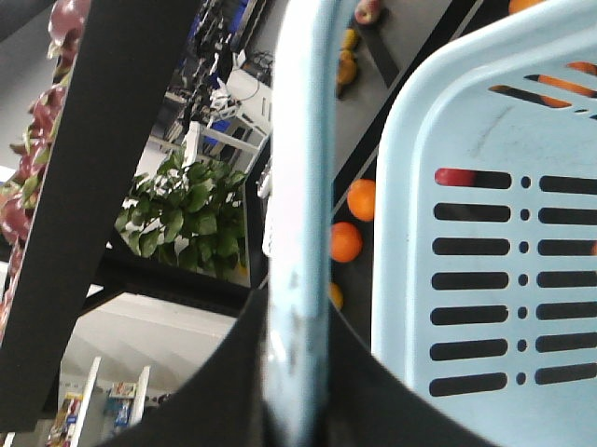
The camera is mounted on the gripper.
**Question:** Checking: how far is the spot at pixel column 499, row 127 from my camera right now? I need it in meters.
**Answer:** 0.221

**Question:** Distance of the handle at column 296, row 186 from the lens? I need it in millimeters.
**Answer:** 77

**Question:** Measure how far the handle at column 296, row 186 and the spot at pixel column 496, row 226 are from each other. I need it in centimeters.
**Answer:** 20.9

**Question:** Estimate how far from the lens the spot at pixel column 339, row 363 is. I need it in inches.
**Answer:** 3.4

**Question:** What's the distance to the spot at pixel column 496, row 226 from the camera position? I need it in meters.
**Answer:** 0.252

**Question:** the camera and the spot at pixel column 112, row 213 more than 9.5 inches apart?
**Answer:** Yep.

